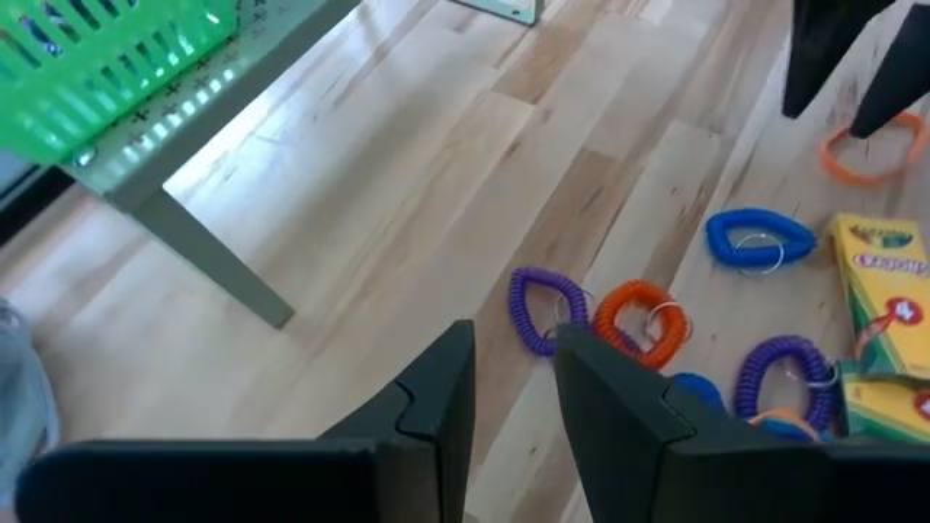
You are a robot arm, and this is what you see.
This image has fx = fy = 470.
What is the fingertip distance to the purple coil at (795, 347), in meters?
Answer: 0.203 meters
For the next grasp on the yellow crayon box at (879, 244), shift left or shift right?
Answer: Right
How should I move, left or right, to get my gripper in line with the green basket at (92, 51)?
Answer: Left
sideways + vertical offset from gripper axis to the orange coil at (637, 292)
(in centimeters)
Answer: Right by 8.2 centimeters, down by 4.7 centimeters
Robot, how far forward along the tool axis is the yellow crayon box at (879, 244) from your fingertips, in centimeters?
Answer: 14.4 centimeters
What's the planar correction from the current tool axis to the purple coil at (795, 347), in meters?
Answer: Right by 0.156 meters, down by 0.065 meters
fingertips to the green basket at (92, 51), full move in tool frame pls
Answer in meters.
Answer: Left by 0.134 meters, up by 0.069 meters, forward by 0.071 meters
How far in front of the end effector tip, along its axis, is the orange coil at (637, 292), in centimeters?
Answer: 14.2 centimeters
